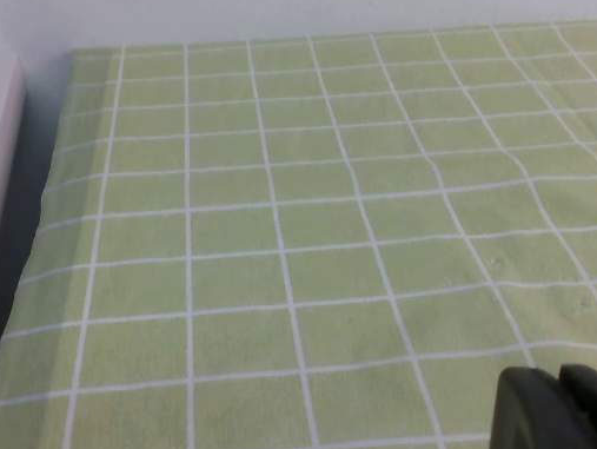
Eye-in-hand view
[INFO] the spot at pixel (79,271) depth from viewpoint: 15in
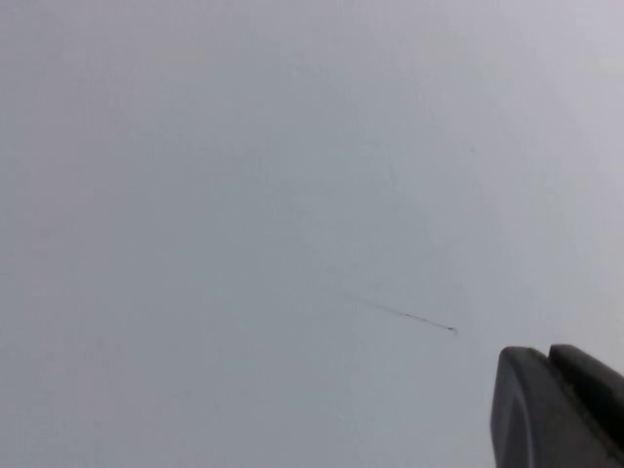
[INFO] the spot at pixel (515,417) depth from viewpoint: 4in
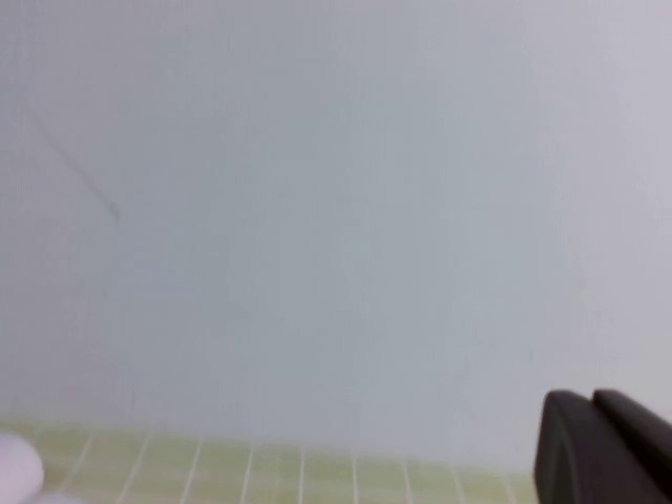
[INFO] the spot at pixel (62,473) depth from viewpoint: 21in
